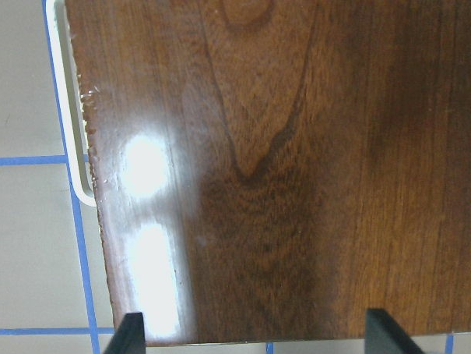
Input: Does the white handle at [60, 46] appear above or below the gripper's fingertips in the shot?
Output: above
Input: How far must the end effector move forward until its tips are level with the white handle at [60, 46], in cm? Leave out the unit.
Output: 12.2
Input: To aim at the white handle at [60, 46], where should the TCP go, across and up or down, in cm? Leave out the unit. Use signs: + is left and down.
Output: 13.4, -14.9
